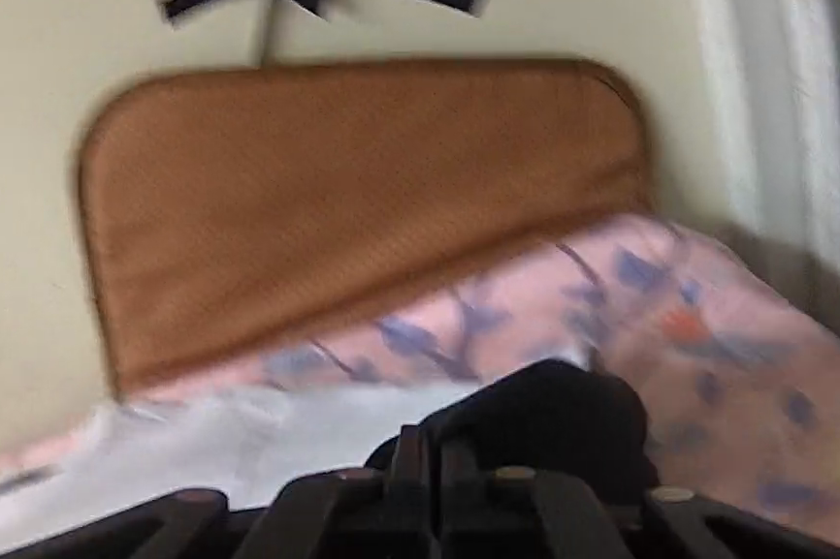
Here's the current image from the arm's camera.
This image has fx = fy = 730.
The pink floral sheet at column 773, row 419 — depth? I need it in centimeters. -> Its depth is about 28.4 cm.
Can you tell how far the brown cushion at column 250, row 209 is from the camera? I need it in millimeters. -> The camera is 441 mm from the brown cushion at column 250, row 209.
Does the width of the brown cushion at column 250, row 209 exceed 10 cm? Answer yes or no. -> Yes
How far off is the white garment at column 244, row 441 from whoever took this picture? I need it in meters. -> 0.397 m, roughly.
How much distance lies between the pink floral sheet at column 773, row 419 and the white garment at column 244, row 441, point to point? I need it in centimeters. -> Around 28.1 cm.
